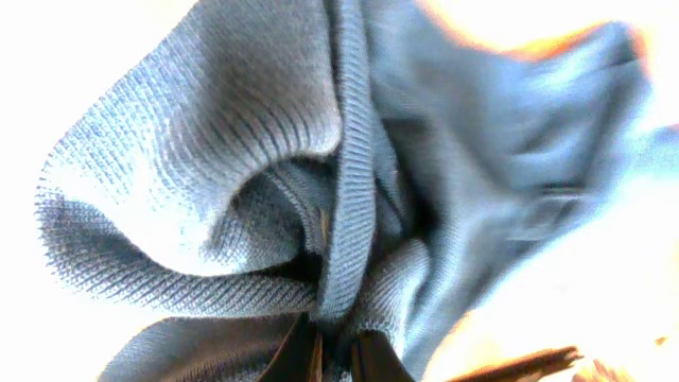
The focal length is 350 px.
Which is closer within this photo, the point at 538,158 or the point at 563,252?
the point at 538,158

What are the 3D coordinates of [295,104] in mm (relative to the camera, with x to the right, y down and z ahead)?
(-15, -29, 112)

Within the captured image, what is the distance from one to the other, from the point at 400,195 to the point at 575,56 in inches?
6.44

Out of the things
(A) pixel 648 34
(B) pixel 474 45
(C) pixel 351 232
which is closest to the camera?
(C) pixel 351 232

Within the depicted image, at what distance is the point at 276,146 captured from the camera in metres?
0.110

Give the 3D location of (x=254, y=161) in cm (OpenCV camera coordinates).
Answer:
(-2.7, -1.0, 10.8)

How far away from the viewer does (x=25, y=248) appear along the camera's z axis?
0.515ft

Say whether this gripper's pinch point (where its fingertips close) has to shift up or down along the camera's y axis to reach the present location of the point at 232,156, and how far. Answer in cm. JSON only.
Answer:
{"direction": "up", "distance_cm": 4.4}

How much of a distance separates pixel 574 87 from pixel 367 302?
0.820ft

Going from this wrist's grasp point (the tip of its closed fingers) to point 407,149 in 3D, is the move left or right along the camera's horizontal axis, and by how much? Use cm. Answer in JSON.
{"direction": "right", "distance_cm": 4.1}

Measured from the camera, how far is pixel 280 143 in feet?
0.359

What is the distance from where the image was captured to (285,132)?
110mm

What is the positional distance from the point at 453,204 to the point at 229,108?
157mm

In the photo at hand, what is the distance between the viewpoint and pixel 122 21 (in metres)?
0.129

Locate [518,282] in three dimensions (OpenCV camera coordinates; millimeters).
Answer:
(159, 81, 305)

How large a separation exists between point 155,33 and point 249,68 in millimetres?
52

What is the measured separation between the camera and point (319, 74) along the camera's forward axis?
123mm

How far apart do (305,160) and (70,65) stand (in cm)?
9.7

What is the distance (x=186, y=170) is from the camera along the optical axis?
0.327ft

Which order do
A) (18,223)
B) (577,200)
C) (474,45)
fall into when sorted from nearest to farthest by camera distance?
(18,223)
(474,45)
(577,200)

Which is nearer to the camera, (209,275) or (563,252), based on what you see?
(209,275)

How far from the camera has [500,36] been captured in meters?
0.208

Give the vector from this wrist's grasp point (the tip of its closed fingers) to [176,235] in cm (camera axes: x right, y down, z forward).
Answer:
(-4.9, -2.1, 1.0)

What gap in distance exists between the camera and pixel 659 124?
0.959ft

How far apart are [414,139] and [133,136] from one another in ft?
0.482

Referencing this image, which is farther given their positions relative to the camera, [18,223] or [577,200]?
[577,200]

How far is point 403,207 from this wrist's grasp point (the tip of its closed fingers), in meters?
0.120
